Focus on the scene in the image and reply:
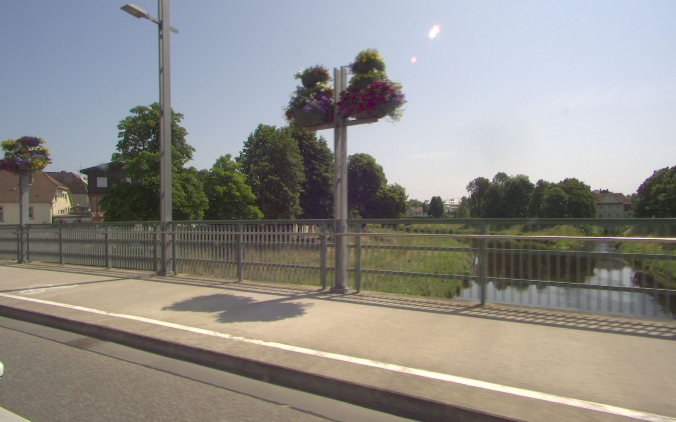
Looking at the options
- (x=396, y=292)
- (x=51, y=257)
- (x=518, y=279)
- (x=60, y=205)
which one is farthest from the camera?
(x=60, y=205)

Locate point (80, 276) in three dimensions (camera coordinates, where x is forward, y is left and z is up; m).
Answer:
(8.99, 6.39, -1.57)

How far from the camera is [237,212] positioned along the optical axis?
141 ft

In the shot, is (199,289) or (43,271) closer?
(199,289)

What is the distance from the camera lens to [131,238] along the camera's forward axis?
9.85m

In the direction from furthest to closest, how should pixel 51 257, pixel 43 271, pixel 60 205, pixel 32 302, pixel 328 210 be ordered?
pixel 60 205 → pixel 328 210 → pixel 51 257 → pixel 43 271 → pixel 32 302

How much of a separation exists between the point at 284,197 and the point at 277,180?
9.03ft

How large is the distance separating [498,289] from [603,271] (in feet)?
4.36

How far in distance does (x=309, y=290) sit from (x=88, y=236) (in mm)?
27310

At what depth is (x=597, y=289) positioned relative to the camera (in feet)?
16.6

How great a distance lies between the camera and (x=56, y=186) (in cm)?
5825

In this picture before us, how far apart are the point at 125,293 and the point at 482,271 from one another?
21.1 feet

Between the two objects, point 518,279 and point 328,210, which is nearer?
point 518,279

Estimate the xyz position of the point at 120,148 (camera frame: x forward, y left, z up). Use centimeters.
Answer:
(3460, 2056, 567)

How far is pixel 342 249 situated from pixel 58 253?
10.2m

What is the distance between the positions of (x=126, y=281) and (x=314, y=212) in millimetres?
47393

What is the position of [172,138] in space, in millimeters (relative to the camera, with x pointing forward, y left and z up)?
(9261, 4181, 1769)

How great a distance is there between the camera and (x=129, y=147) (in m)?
36.0

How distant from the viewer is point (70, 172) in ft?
226

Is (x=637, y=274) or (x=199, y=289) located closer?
(x=637, y=274)

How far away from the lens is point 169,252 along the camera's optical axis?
911cm

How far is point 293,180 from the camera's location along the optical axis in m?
50.5

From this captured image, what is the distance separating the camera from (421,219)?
20.1 ft
